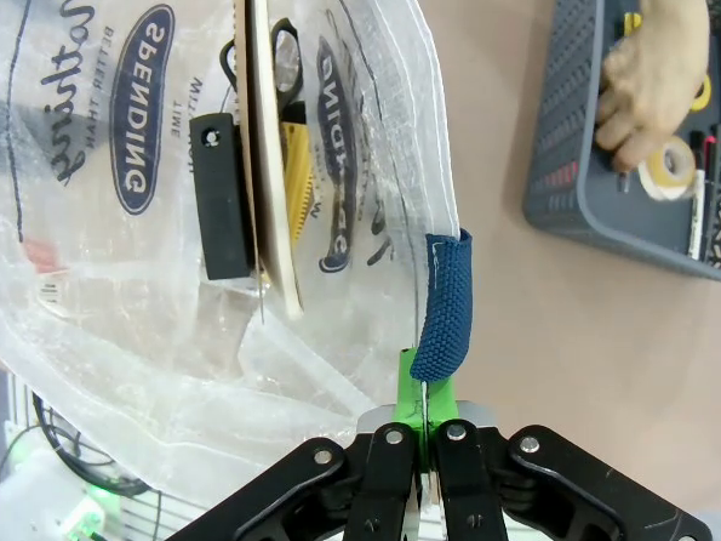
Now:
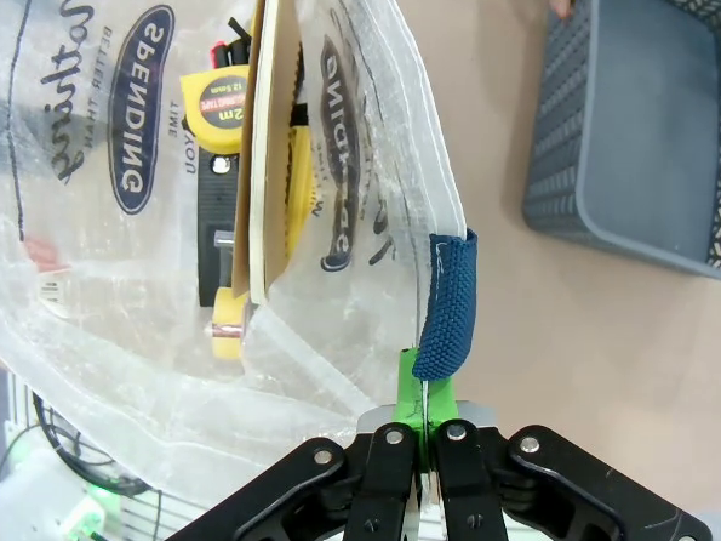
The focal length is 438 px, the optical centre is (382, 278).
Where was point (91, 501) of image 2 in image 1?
[91, 501]
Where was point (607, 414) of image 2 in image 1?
[609, 414]
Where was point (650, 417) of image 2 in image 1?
[651, 417]
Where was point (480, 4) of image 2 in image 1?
[482, 3]
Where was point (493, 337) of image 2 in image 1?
[495, 337]
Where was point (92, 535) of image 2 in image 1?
[92, 535]
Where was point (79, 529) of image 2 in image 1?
[79, 529]
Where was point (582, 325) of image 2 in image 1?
[584, 325]
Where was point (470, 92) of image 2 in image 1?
[473, 92]
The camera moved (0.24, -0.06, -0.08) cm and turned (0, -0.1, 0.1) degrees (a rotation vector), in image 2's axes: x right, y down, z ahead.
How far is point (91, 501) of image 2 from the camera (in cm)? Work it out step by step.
Same point in image 1: (91, 501)
Lens distortion: too large to triangulate
Depth by eye ≈ 49.3 cm
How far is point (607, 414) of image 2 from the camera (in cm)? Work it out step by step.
Same point in image 1: (609, 414)
Lens distortion: too large to triangulate
Depth by eye ≈ 36.5 cm
